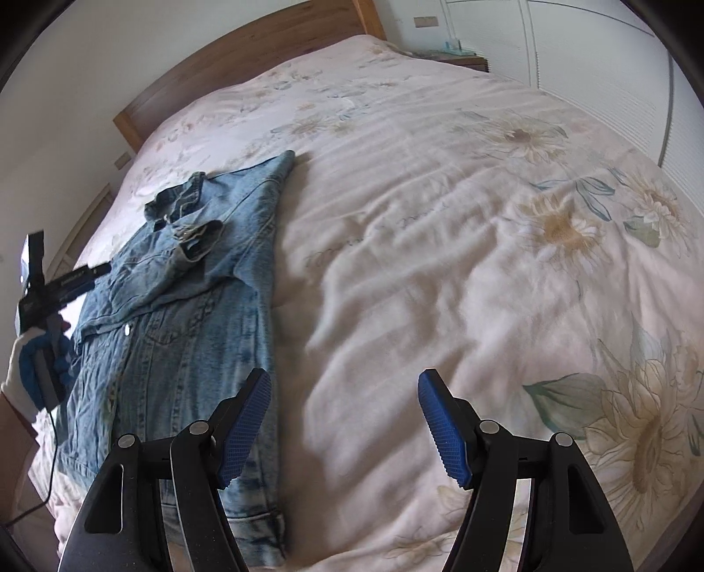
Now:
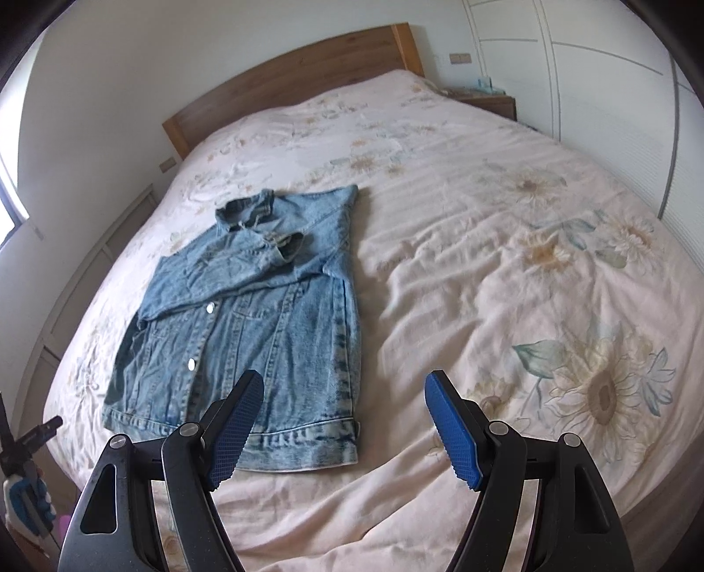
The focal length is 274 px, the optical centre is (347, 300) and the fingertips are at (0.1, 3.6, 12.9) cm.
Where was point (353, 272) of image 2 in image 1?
[274, 272]
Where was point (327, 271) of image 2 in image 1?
[237, 273]
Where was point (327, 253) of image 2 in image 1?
[242, 246]
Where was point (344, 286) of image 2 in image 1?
[257, 296]
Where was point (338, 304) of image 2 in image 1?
[247, 326]
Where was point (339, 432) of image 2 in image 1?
[251, 535]
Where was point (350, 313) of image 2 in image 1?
[261, 342]
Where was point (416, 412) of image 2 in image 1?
[367, 503]
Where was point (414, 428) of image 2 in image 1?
[365, 526]
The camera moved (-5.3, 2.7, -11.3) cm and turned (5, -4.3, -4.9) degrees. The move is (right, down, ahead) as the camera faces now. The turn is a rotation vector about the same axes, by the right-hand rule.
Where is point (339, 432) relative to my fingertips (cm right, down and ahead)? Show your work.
In image 1: (251, 535)
Lens distortion: too large to triangulate
Depth ≈ 21.2 cm
Right of the camera ≈ -0.6 cm
Down from the camera ≈ 11.1 cm
From the fingertips = (right, down, depth) − fingertips = (-0.6, 11.1, 21.2) − (0.1, 3.6, 12.9) = (-0.7, 7.5, 8.3) cm
Is that point where the fingertips would close? no
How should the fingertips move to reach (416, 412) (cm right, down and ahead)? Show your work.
In image 1: (367, 503)
Lens distortion: too large to triangulate
Depth ≈ 22.5 cm
Right of the camera ≈ 6.2 cm
Down from the camera ≈ 10.0 cm
From the fingertips = (right, down, depth) − fingertips = (6.2, 10.0, 22.5) − (0.1, 3.6, 12.9) = (6.1, 6.4, 9.6) cm
Is that point where the fingertips would close? no
